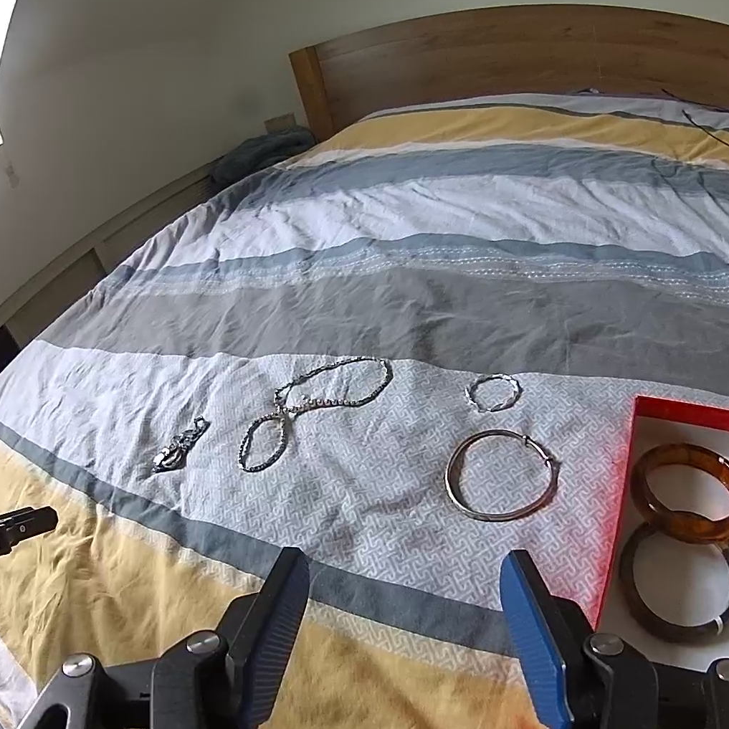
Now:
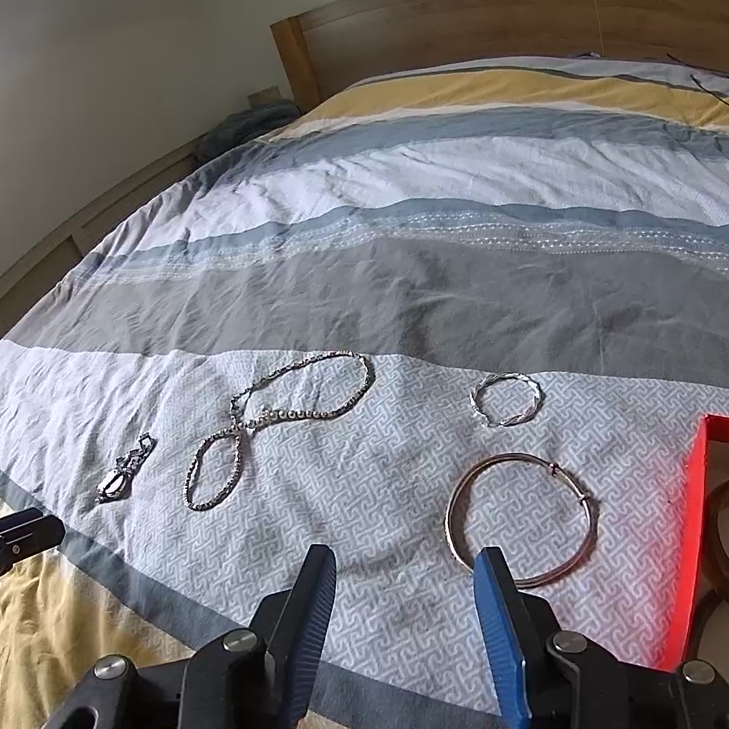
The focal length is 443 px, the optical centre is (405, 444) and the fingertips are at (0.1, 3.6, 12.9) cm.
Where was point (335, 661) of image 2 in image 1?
[362, 573]
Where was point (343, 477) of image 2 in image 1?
[369, 446]
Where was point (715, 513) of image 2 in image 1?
[647, 469]
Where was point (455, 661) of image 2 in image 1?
[452, 569]
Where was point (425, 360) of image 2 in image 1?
[431, 364]
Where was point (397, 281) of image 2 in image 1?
[409, 303]
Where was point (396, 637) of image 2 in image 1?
[408, 553]
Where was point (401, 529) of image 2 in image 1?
[412, 481]
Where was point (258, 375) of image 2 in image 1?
[297, 374]
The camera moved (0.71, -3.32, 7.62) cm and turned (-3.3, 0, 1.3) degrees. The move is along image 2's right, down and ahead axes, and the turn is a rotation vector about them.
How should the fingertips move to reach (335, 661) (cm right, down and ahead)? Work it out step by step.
Match in image 1: (362, 573)
Lens distortion: too large to triangulate
Estimated depth ≈ 17.0 cm
Right of the camera ≈ -3.0 cm
Down from the camera ≈ 9.2 cm
Offset = (right, down, depth) - fingertips = (-3.0, 9.2, 17.0) - (0.1, 3.6, 12.9) = (-3.1, 5.6, 4.1) cm
Is that point where the fingertips would close? no
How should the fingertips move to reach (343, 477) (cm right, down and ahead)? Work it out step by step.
Match in image 1: (369, 446)
Lens distortion: small
Corrected for the turn = (369, 446) rotated by (3.3, 0, -1.3) degrees = (369, 421)
Shift in y = 421 - 477 = -56 px
Pixels from centre = 421 - 444 = -23 px
Depth = (focal length × move down - pixels from centre × move ahead) / shift = (443 × (-3.32) - (-23) × 7.62) / (-56) = (-1470.76 - (-175.26)) / (-56) = -1295.5 / (-56) = 23.1 cm
Right of the camera = (x - centre x) × depth / focal length = (343 - 405) × 23.1 / 443 = -3.2 cm
Down from the camera = (y - centre y) × depth / focal length = (477 - 444) × 23.1 / 443 = 1.7 cm
Offset = (right, down, depth) - fingertips = (-3.2, 1.7, 23.1) - (0.1, 3.6, 12.9) = (-3.3, -1.9, 10.2) cm
Is that point where the fingertips would close? no
